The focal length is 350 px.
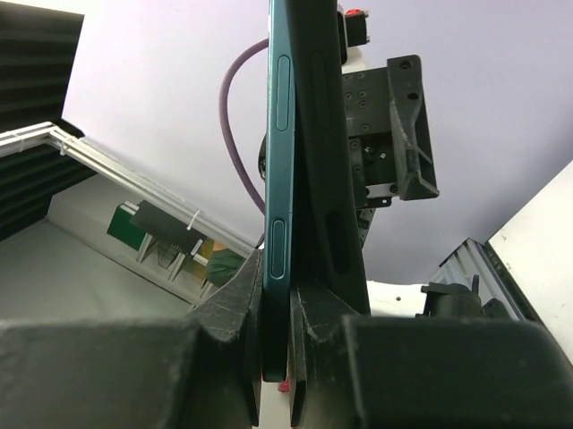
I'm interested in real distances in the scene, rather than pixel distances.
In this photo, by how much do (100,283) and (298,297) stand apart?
323.4 centimetres

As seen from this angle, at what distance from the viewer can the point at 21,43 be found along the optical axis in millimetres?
2055

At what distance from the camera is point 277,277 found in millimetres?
103

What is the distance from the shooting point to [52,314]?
2.549 meters

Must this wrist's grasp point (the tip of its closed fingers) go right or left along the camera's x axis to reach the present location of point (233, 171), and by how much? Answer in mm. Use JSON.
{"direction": "left", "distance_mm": 108}

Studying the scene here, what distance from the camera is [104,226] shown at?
3.021 metres

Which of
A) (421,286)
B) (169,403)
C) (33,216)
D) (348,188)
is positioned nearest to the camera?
(169,403)

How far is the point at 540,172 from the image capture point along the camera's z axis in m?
0.665

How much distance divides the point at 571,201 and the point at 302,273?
63.3 cm

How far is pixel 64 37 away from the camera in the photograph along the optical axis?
229.7 centimetres

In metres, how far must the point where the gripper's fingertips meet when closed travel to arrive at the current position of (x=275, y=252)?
0.048

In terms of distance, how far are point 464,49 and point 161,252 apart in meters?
2.855

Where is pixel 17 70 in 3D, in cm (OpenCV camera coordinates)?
(-162.6, -87.3, 212.2)

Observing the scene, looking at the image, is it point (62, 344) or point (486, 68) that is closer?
point (62, 344)

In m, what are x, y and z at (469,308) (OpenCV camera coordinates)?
(0.246, 0.127, 0.465)

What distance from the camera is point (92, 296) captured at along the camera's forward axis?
2.786 metres

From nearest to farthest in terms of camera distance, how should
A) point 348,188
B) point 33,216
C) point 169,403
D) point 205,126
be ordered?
point 169,403, point 348,188, point 205,126, point 33,216

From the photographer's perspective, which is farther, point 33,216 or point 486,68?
point 33,216

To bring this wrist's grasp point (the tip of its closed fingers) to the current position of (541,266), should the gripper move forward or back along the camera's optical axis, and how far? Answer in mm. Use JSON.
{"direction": "forward", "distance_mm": 391}

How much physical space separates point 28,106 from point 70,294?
140.1 cm

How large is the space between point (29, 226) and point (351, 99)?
3.503 meters

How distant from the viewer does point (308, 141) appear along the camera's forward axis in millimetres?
101

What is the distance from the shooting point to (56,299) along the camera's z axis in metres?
2.634

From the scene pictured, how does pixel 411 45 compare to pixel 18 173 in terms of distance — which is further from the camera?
pixel 18 173

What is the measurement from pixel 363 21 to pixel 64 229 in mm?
3482

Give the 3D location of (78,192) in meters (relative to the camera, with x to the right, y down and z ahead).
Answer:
(-1.859, -0.187, 3.152)

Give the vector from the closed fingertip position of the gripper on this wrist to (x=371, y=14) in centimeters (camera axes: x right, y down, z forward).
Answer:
(15.3, -36.3, 45.6)
